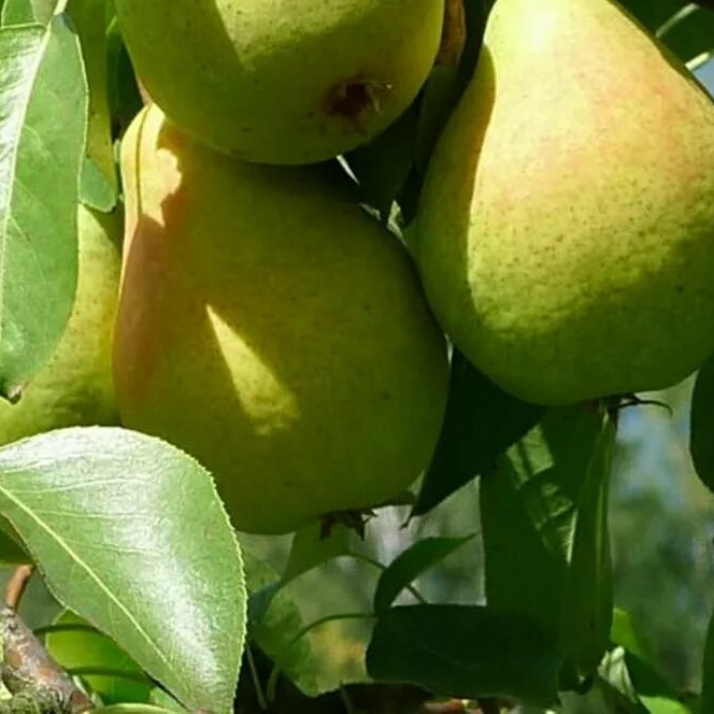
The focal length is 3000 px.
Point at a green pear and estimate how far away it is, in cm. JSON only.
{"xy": [270, 331], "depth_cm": 61.9}
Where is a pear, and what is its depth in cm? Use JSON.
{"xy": [584, 206], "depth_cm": 59.3}
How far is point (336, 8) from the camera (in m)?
0.588
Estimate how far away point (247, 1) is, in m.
0.585
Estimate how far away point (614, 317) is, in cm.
59.6
